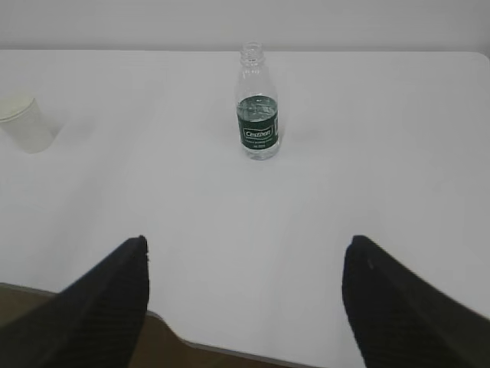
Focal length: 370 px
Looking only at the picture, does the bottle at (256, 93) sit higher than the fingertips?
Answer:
Yes
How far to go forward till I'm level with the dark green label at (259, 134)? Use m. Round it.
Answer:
Approximately 0.40m
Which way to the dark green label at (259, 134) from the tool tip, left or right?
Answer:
Right
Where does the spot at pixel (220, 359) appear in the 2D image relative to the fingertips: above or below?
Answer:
Below
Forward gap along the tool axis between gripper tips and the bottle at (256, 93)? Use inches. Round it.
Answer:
Approximately 16in
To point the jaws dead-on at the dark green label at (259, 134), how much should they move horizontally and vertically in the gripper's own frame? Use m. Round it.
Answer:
Right 0.03m, down 0.10m
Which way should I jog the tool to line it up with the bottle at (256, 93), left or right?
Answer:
Right
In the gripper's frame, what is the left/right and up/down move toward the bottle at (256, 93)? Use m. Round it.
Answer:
Right 0.02m, down 0.04m
